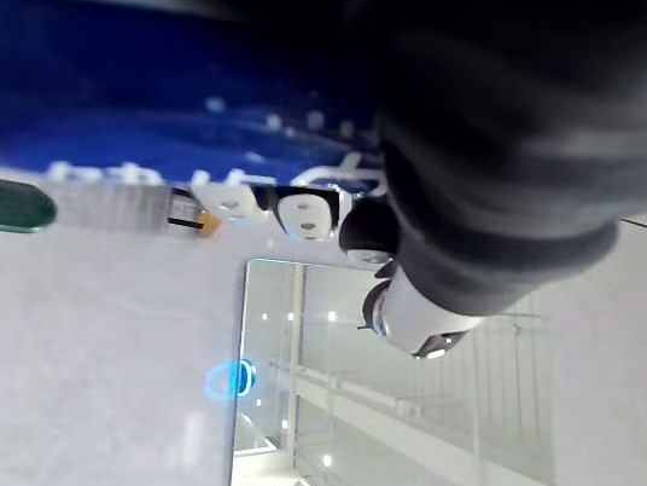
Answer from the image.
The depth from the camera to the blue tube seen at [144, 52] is 5.4 cm.
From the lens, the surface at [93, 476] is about 39.5 cm away.
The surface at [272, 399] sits 47.6 cm from the camera.
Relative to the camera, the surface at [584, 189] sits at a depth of 6.3 cm.
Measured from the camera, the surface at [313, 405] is 49.7 cm away.
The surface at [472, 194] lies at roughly 7.0 cm from the camera.
